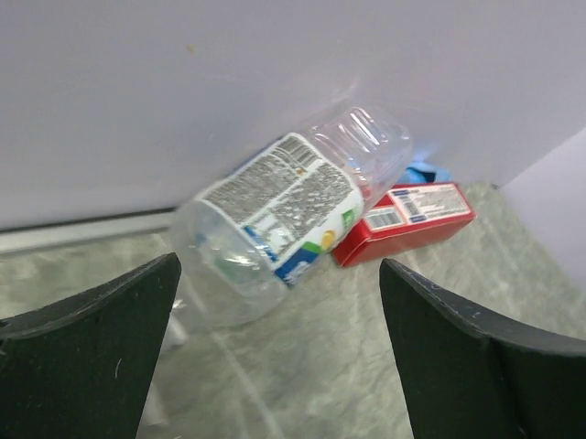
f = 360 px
### How much reach is still needed along the approach axis to get level with the red box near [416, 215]?
120 mm

### Is the red box right of the gripper or left of it?
Right

### What is the projected distance from the fingertips to the bottle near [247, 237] along the approach direction?
14 mm

### Relative to the TCP, is the bottle off to the right? True or false?
False

